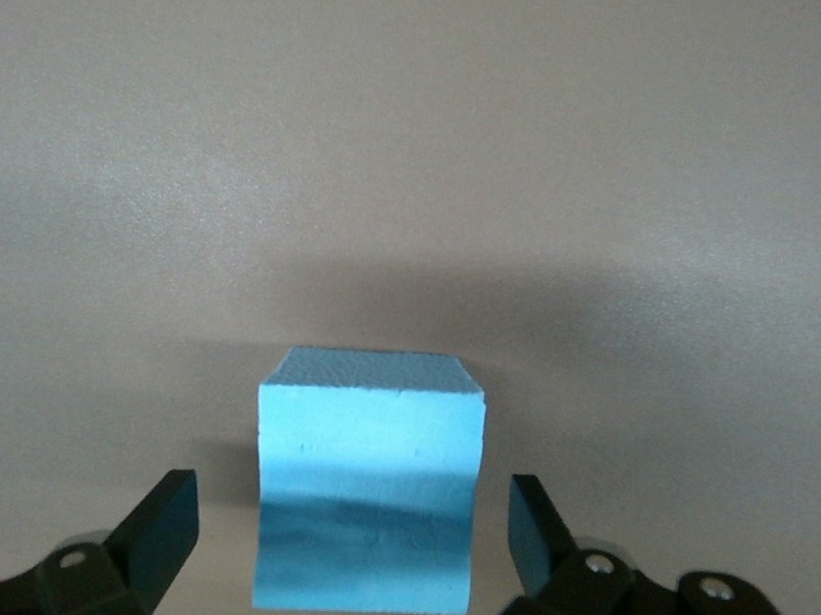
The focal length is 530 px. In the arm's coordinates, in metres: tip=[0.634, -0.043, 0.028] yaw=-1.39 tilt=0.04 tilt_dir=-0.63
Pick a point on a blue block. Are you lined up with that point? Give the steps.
Blue block: at (367, 498)
Going straight down, the gripper lands at: (354, 505)
Offset right in the picture: about 0.005 m
Offset up in the picture: about 0.015 m
Picture right, in the arm's axes = (cos(yaw), sin(yaw)) = (cos(-1.39), sin(-1.39)) = (0.180, -0.984)
Picture up, in the arm's axes = (-sin(yaw), cos(yaw)) = (0.984, 0.180)
Move = offset right * picture right + offset up * picture up = 0.005 * (0.180, -0.984) + 0.015 * (0.984, 0.180) = (0.016, -0.002) m
Target = tip + move = (0.634, -0.043) + (0.016, -0.002) = (0.650, -0.045) m
Length of the move = sqrt(0.016^2 + (-0.002)^2) = 0.016 m
Lined up (within 0.02 m)? 0.016 < 0.02, so yes
